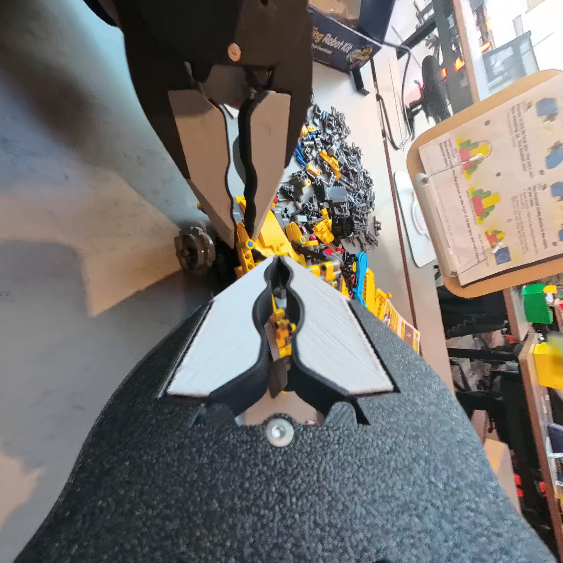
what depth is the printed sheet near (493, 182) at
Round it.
It's roughly 16 inches from the lens.
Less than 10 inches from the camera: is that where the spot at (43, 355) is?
Yes.
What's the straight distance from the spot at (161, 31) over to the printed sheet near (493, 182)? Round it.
roughly 21 inches
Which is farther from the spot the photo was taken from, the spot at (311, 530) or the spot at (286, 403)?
Probably the spot at (286, 403).
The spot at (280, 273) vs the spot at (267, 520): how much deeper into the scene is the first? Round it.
The spot at (280, 273) sits 4 inches further back.
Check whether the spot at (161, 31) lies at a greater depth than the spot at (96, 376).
No.
